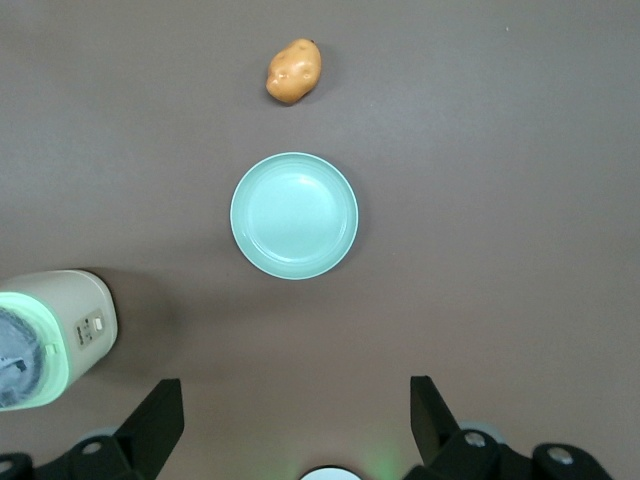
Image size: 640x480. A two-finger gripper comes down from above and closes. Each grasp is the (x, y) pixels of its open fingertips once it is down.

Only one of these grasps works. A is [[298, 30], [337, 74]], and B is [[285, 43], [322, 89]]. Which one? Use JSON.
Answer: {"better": "B", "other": "slips"}

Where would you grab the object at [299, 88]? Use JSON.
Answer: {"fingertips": [[277, 48], [311, 98]]}

